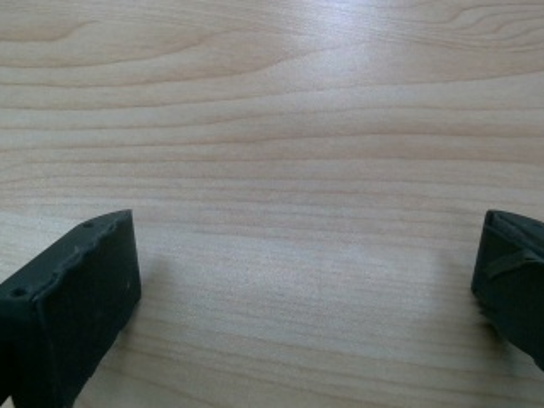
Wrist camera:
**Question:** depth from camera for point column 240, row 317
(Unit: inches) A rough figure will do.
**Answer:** 4 inches.

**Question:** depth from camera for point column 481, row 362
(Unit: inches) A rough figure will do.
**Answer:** 4 inches.

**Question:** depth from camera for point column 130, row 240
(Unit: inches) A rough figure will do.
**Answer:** 3 inches.

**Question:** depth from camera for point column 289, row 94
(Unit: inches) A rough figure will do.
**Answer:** 5 inches.

